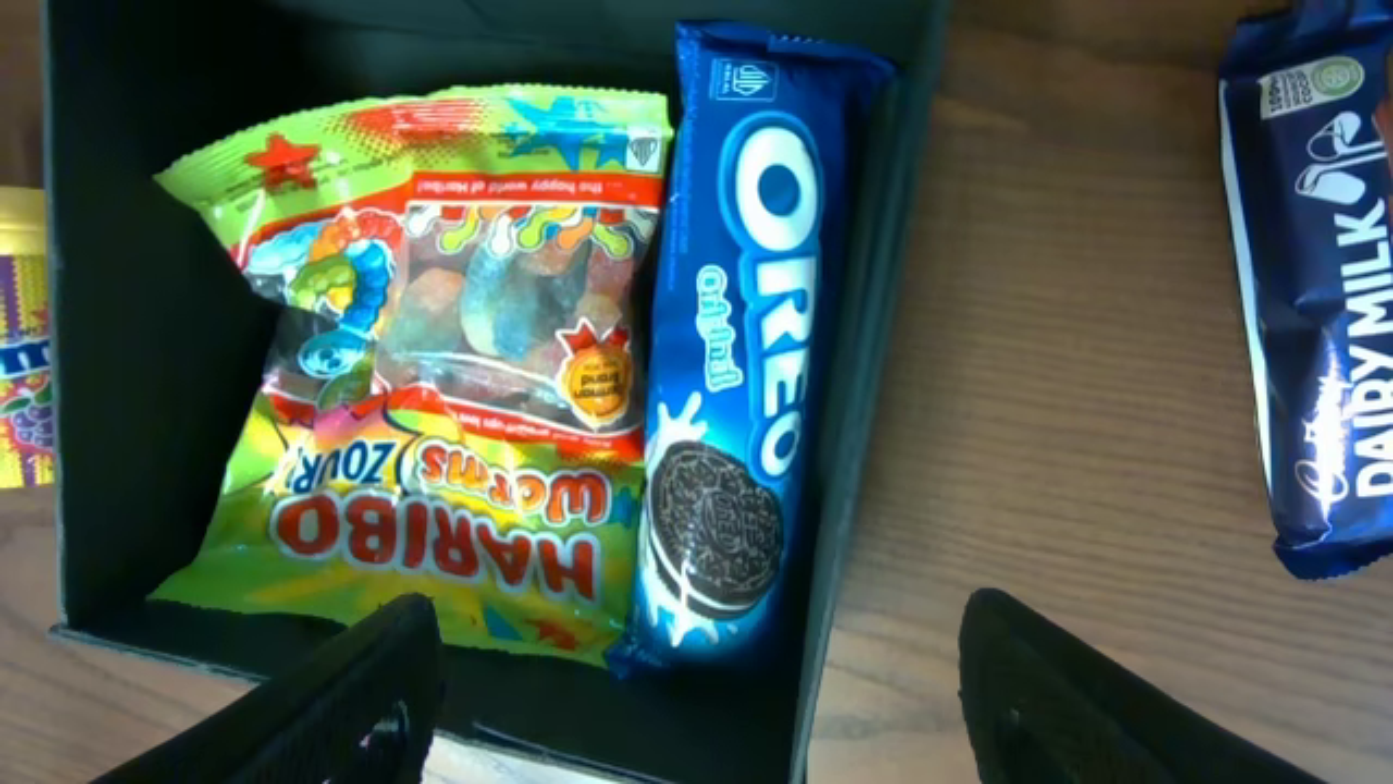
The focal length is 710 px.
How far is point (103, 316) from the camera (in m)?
0.177
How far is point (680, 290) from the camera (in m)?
0.184
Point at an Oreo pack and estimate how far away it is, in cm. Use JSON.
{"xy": [734, 371], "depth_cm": 17.9}
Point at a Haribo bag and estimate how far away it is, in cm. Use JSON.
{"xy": [425, 371], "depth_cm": 21.2}
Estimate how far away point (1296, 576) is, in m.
0.187
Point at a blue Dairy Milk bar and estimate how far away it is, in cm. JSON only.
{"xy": [1317, 284], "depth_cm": 17.0}
